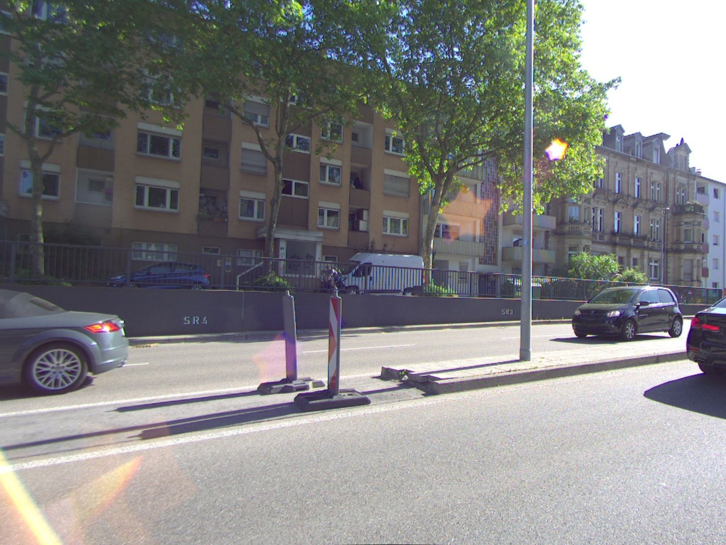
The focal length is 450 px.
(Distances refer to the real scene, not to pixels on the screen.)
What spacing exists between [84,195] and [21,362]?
22203mm

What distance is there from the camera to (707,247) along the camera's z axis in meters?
50.9

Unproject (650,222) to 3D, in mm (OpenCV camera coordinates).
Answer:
(31014, -5158, 46200)

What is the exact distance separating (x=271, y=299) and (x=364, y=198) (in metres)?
17.6

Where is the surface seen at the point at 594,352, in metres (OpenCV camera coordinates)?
(4.14, 1.37, 7.73)

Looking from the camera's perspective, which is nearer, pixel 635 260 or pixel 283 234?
pixel 283 234

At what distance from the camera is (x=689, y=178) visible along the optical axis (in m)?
49.1

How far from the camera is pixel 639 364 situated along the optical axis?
24.0 feet

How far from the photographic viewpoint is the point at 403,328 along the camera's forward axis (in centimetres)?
1535

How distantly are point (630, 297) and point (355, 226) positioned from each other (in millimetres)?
19614

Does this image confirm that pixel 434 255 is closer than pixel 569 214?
Yes

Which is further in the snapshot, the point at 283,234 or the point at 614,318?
the point at 283,234

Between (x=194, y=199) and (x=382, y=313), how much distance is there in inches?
595

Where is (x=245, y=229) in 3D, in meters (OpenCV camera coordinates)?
(-6.87, -2.42, 26.86)

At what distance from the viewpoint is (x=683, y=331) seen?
20.1ft

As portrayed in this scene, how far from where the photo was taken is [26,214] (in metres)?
22.4

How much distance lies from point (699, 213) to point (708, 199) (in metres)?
2.11

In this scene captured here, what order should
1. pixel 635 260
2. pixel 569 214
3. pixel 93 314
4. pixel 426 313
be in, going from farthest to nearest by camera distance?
1. pixel 635 260
2. pixel 569 214
3. pixel 426 313
4. pixel 93 314

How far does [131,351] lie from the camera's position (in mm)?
6489

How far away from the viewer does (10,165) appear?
2215 cm

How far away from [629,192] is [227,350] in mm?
46768

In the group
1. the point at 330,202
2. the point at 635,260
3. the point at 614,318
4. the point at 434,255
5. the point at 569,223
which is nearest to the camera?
the point at 614,318

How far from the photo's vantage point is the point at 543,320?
1855 cm
